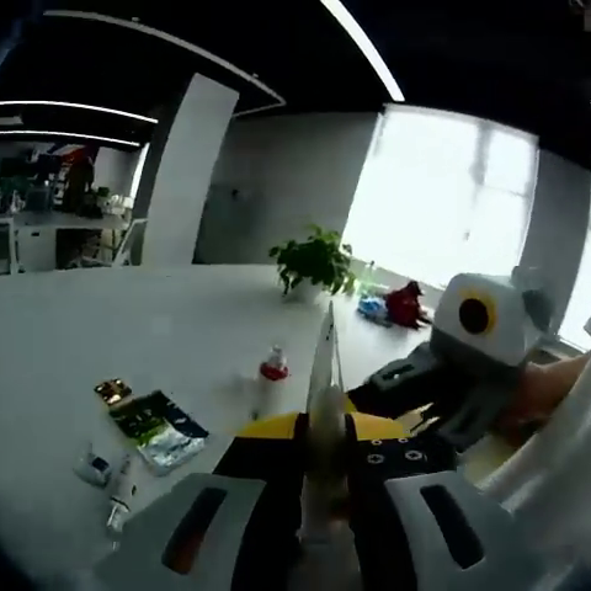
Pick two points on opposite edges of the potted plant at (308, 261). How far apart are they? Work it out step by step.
Real span ~ 35.2 cm
Endpoints: (277, 266), (350, 255)
Span in pixels = sqrt((350 - 277)**2 + (266 - 255)**2) = 74 px
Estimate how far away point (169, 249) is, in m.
2.72
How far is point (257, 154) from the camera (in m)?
3.16
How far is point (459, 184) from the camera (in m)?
2.07
